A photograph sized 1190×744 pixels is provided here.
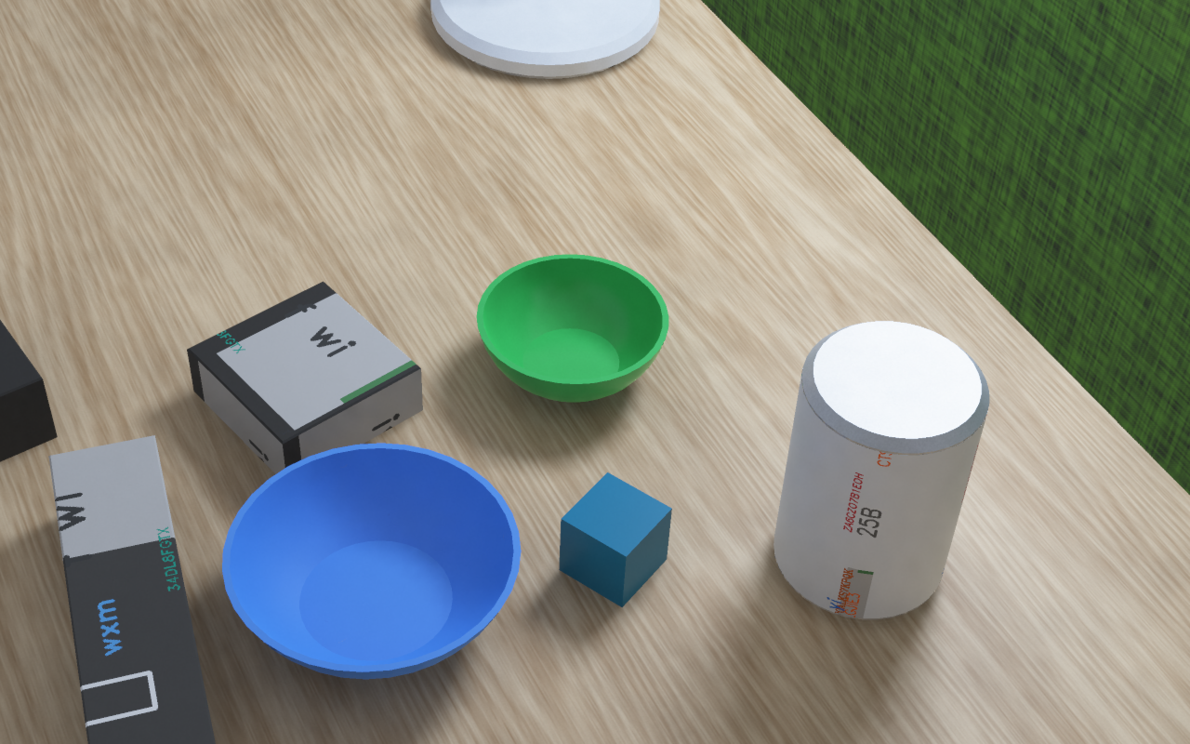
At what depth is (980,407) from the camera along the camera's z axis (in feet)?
2.24

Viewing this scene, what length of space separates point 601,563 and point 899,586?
12.3 cm

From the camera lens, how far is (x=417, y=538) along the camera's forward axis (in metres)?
0.76

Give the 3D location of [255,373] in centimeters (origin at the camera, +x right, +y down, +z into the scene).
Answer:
(-15.4, 0.1, 79.5)

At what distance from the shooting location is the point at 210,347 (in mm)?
806

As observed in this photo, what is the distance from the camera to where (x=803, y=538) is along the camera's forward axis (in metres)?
0.73

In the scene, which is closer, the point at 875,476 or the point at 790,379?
the point at 875,476

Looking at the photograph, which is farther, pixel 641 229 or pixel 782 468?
pixel 641 229

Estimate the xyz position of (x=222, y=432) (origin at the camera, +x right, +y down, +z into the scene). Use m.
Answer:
(-0.171, 0.028, 0.807)

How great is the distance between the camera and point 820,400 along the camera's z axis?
0.68 m

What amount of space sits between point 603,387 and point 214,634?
8.03 inches

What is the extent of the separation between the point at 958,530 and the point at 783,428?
9.5 cm

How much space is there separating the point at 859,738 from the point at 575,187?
36.7cm

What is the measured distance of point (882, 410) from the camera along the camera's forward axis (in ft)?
2.23

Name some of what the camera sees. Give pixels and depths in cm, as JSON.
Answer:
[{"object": "block", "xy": [614, 538], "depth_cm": 72.7}]

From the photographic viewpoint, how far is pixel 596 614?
2.429 feet

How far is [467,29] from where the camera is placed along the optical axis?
1.02 metres

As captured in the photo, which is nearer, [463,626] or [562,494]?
[463,626]
